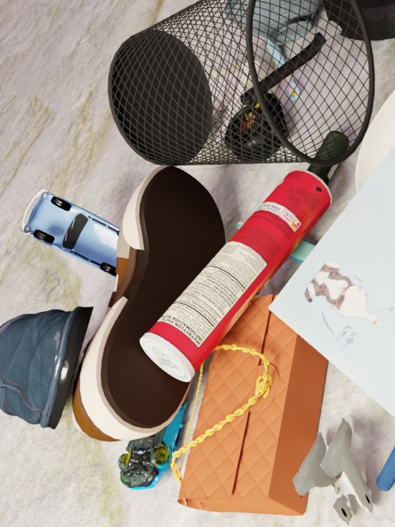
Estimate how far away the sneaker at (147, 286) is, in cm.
64.9
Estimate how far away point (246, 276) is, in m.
0.554
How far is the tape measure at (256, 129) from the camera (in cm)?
76.2
